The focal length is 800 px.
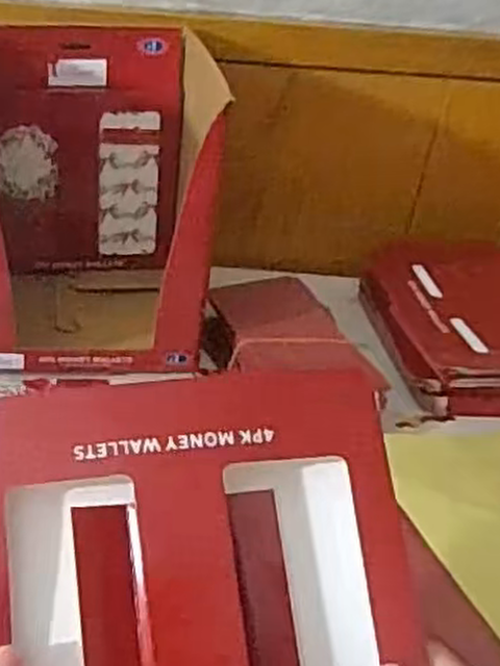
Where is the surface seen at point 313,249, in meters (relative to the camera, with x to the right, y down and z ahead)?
(0.066, -0.095, 0.914)

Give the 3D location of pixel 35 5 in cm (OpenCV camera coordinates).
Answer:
(-20.4, -31.3, 73.2)

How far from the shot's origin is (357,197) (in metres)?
0.90

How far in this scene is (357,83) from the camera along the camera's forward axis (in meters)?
0.83

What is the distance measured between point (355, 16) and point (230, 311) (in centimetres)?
33.3

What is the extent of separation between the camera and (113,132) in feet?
2.49

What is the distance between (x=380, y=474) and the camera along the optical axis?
381mm

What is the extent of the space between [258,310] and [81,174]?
223 millimetres

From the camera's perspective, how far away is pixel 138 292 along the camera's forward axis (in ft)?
2.59

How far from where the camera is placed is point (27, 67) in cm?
71.6

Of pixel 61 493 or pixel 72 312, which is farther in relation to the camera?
pixel 72 312

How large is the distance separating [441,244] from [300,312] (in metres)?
0.24

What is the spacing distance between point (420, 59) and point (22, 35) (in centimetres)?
39.6

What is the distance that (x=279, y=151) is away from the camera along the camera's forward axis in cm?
84.4

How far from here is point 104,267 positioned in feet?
2.65

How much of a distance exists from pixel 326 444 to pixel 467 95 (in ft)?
1.95

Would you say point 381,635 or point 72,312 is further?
point 72,312

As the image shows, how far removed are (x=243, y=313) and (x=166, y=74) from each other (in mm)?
240

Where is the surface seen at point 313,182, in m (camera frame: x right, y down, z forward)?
(0.063, -0.162, 0.874)

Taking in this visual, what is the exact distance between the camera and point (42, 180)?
0.75m
